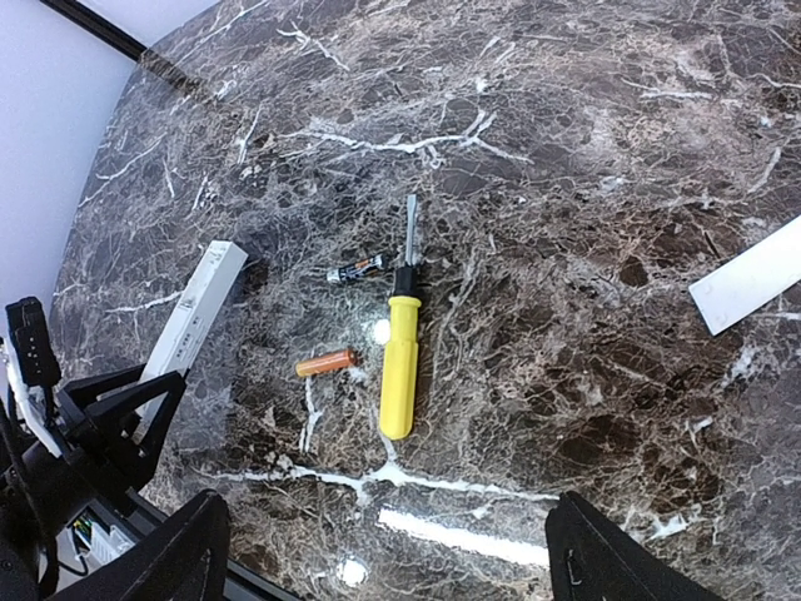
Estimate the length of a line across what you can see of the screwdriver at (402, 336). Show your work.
Physical size ≈ 15.2 cm
Edge pixels: (394, 439), (414, 195)
Size in pixels = √((414 - 394)² + (439 - 195)²) = 245 px
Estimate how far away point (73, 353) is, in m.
0.492
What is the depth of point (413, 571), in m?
0.220
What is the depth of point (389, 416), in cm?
23.5
